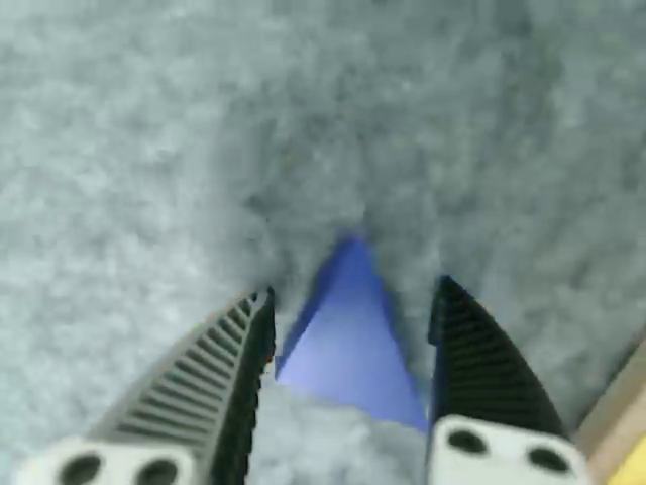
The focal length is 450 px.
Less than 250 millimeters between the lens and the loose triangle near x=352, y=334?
Yes
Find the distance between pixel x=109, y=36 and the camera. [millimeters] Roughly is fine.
85
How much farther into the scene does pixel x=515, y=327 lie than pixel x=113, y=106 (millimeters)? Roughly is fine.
24
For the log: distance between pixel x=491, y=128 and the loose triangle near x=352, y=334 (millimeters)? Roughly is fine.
55
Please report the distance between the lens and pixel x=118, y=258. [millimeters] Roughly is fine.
104
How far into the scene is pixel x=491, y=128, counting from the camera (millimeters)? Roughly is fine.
93
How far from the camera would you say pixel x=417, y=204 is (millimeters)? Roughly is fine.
99
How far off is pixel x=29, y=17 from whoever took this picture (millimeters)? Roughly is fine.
83
